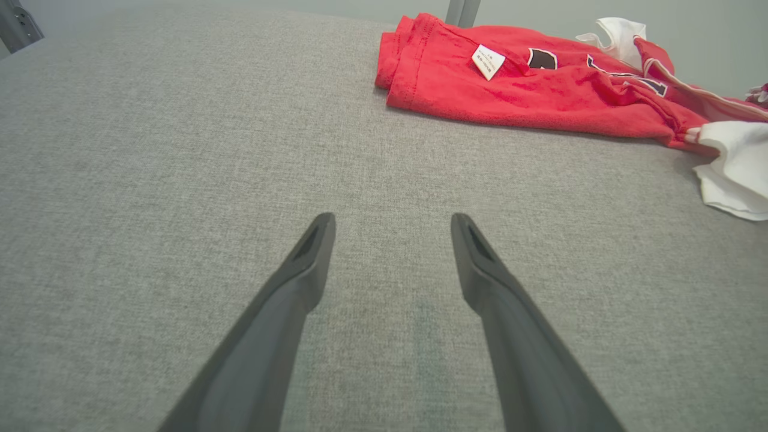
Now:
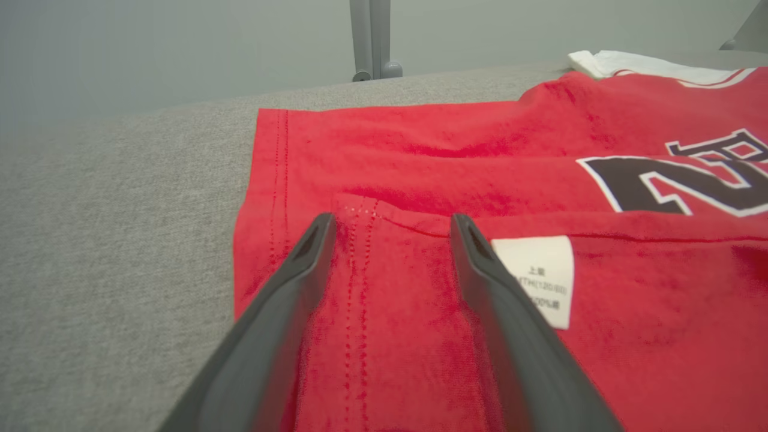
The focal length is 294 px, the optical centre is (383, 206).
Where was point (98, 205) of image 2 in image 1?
[336, 34]
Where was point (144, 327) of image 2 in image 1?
[374, 67]
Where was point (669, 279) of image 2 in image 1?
[590, 98]
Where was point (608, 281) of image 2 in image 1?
[563, 92]
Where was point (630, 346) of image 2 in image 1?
[565, 109]
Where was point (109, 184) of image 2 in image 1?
[337, 29]
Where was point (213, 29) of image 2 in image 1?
out of view
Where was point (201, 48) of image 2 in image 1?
out of view
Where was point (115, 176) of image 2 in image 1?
[338, 27]
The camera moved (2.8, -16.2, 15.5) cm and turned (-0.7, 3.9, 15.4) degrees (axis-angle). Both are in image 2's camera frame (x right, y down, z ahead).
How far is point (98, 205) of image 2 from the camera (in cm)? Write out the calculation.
Match in image 1: (336, 34)
Lens distortion: too large to triangulate
Depth: about 14.2 cm
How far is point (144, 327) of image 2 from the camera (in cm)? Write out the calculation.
Match in image 1: (374, 67)
Lens distortion: too large to triangulate
Depth: about 10.1 cm
